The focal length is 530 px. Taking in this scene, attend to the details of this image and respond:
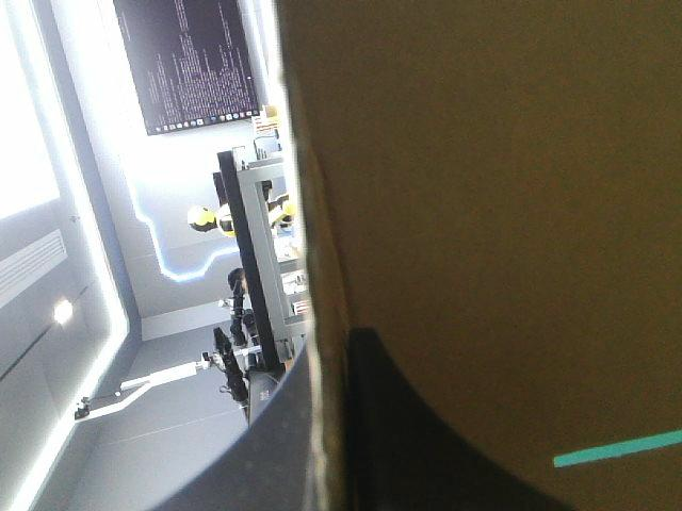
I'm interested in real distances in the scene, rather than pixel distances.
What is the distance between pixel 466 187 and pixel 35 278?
145.94 inches

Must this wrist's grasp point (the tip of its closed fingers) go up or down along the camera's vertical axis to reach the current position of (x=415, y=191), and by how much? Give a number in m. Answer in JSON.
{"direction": "up", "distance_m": 0.044}

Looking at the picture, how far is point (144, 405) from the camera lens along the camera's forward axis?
378.5 cm

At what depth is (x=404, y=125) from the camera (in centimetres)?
16.5

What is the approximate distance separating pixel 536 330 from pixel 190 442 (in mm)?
3669

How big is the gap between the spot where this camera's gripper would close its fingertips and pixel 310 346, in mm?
20

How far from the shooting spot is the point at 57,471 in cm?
308.9

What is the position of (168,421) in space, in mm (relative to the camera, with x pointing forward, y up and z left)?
(3622, -1312, 1144)

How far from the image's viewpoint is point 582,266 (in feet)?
0.548

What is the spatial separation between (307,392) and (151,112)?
4.180 m

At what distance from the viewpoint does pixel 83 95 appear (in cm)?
388.5

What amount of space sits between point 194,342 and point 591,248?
442.4cm

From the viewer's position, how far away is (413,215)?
16.6 cm

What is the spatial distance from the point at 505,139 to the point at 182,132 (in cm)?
411.1

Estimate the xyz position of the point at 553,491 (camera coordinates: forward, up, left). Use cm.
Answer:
(16.7, -8.3, -6.8)

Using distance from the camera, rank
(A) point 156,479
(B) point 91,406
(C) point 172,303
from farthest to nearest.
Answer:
(C) point 172,303
(A) point 156,479
(B) point 91,406

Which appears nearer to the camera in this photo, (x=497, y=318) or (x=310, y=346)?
(x=310, y=346)

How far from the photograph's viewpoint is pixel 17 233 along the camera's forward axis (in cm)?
324.4

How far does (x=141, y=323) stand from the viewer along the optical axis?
14.449 feet

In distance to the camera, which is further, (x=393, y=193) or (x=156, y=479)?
(x=156, y=479)

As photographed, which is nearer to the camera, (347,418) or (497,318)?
(347,418)

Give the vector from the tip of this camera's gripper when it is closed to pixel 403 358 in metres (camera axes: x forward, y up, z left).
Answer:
(0.046, -0.009, -0.019)

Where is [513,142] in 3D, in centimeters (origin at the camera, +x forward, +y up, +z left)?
(16.6, 2.7, -5.5)

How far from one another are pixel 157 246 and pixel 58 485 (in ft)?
5.945

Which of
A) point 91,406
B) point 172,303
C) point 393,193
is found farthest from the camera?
point 172,303

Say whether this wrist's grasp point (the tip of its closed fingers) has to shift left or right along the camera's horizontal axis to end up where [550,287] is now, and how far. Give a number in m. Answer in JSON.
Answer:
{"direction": "right", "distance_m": 0.066}

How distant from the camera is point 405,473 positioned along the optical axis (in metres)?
0.065
